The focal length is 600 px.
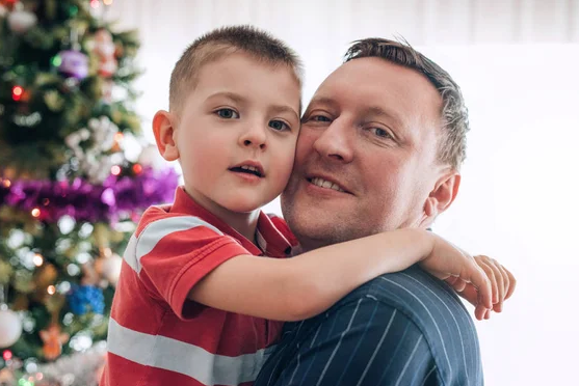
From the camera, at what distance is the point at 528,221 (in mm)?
3648

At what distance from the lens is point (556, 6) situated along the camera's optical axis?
364 centimetres

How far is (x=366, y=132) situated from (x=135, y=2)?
11.0 feet

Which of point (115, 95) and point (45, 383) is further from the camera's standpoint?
point (115, 95)

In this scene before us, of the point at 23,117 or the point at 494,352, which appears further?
the point at 494,352

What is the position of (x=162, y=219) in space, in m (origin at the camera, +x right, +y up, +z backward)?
(-0.24, -0.05, -1.15)

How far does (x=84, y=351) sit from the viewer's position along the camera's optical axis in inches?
112

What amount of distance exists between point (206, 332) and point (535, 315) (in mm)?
3036

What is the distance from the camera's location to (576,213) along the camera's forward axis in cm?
360

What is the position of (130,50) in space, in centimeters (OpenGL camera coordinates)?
(-80, 72, -301)

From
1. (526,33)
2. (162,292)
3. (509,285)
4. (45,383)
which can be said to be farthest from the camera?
(526,33)

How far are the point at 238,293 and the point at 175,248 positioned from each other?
154 millimetres

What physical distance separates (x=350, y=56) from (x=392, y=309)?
33.3 inches

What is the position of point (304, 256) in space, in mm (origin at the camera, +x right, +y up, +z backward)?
(25, -110, -1035)

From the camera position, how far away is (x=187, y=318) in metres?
1.07

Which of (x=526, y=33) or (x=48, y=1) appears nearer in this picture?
(x=48, y=1)

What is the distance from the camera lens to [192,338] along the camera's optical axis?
3.67 feet

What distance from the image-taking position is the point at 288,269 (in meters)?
1.00

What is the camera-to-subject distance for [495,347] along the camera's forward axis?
367 centimetres

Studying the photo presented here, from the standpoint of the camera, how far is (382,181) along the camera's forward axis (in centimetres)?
138

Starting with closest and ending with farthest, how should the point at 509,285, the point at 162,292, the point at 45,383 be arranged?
the point at 162,292 < the point at 509,285 < the point at 45,383

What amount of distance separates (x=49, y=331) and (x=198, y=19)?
7.69 ft

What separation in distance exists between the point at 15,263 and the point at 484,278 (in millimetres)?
2342
